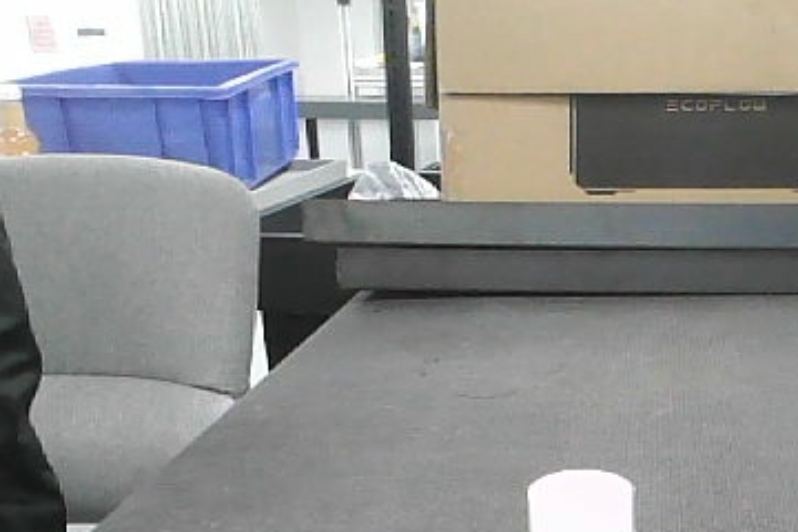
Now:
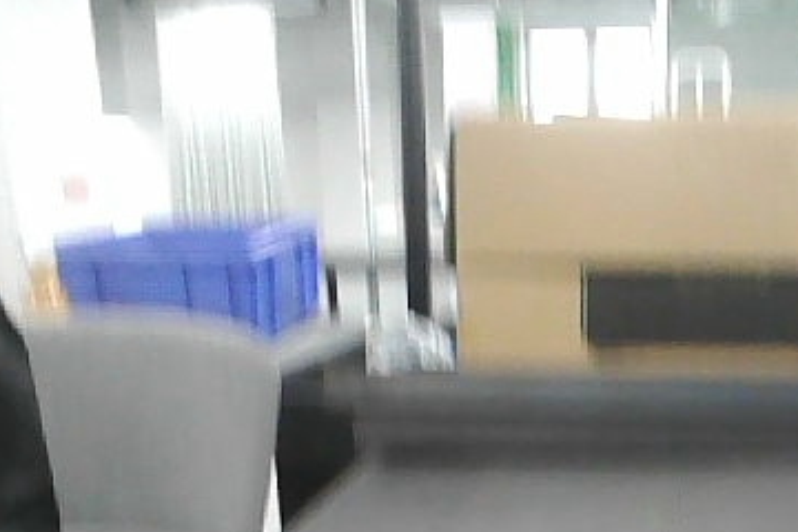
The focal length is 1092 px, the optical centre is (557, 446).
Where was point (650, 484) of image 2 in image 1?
[641, 319]
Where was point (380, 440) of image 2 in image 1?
[364, 275]
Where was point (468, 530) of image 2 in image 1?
[456, 363]
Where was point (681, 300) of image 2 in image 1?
[675, 127]
